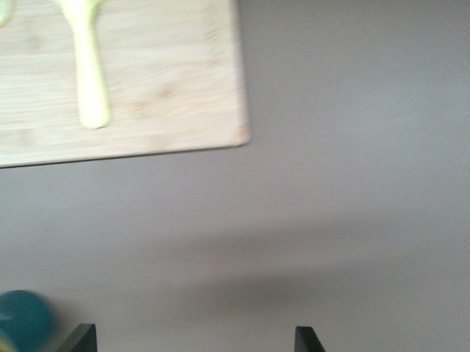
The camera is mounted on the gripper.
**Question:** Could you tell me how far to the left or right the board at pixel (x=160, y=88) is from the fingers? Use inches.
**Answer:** 2.2 left

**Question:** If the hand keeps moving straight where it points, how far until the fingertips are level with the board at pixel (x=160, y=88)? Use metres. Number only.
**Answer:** 0.232

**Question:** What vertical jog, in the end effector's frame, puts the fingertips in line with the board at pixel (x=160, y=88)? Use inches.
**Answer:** 6.7 up

